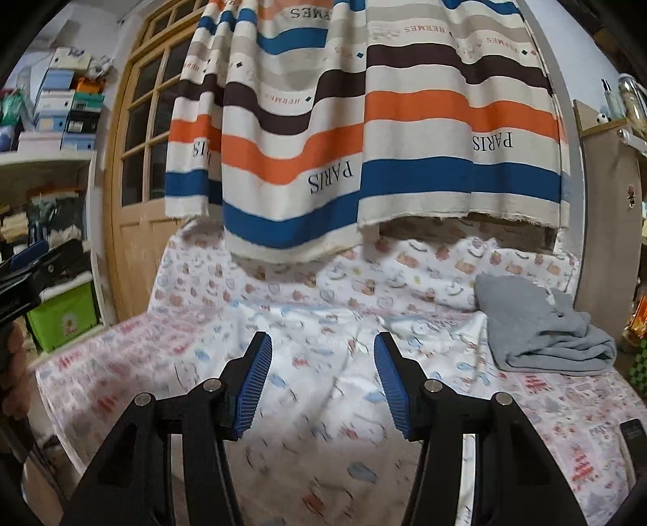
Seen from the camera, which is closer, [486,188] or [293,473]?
[293,473]

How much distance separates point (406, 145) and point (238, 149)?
323mm

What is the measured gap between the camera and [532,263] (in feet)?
1.374

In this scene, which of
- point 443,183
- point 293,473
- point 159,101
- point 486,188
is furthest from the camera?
point 159,101

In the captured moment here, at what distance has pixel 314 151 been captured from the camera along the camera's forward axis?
0.410 metres

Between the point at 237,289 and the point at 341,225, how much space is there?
312 mm

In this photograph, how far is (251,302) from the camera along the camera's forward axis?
53.0cm

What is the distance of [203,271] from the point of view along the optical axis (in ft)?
2.081

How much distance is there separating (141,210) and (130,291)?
1.461 feet

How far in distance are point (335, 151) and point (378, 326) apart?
13.10 inches

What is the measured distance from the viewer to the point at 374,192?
0.404 metres

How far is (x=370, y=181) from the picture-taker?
1.317ft

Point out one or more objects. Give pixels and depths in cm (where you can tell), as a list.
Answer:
- bed sheet (121, 356): 28.4 cm
- wooden cabinet (607, 227)
- grey garment (538, 328)

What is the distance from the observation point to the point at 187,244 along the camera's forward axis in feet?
2.061

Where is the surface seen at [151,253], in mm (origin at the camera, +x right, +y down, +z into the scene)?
(-772, -90, 917)

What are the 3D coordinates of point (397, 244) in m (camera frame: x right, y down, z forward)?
(0.152, -0.058, 0.495)

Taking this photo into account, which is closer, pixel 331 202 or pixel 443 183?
pixel 443 183

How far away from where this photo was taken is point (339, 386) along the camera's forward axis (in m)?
0.255
